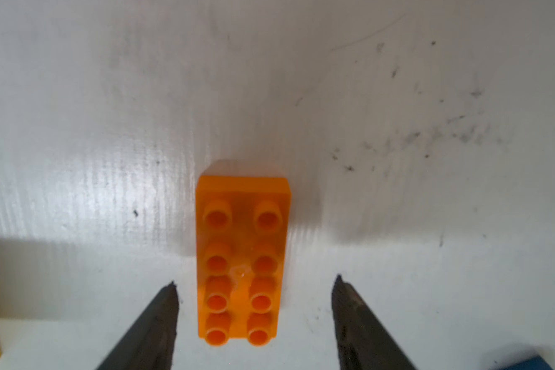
Fingertips: closer than 1.7 cm to the orange brick at <243, 206>?

no

